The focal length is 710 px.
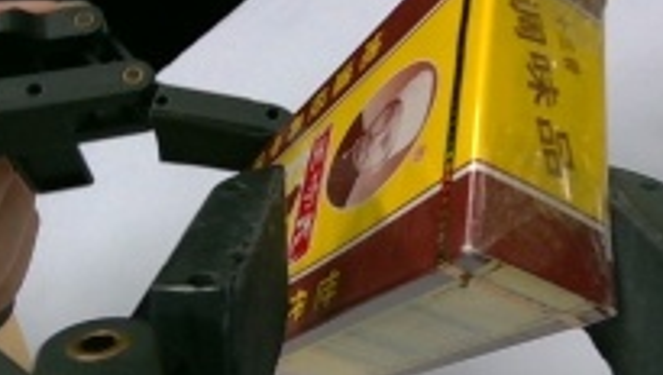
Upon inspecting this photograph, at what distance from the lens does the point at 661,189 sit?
3.47 inches

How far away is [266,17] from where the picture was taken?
0.464 metres

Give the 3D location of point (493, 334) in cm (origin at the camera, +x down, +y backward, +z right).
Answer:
(2.2, -10.6, 2.5)

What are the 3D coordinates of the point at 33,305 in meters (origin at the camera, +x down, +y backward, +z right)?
(0.063, -0.385, -0.157)

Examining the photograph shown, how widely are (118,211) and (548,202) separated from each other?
0.342m

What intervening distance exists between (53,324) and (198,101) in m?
0.232

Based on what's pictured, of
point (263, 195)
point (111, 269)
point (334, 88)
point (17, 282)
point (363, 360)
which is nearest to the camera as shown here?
point (263, 195)

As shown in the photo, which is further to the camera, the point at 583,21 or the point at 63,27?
the point at 63,27

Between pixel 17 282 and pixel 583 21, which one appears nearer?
pixel 583 21

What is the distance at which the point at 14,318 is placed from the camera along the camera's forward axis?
0.394 metres

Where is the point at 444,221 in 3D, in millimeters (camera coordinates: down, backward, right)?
(4, -92, 15)

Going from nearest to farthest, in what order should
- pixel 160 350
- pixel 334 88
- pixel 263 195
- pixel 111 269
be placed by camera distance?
pixel 160 350
pixel 263 195
pixel 334 88
pixel 111 269

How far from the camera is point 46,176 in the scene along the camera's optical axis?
0.207 m

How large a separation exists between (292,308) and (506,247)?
0.046m

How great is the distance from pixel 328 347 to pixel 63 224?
347mm

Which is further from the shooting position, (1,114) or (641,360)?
(1,114)

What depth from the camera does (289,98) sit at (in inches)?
15.21

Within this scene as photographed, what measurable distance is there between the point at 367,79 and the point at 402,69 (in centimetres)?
1.3

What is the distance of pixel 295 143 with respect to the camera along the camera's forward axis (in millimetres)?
155

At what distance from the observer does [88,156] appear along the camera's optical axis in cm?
46.2

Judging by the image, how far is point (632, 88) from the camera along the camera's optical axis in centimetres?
26.4

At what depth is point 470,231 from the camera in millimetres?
88

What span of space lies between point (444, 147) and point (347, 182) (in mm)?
24
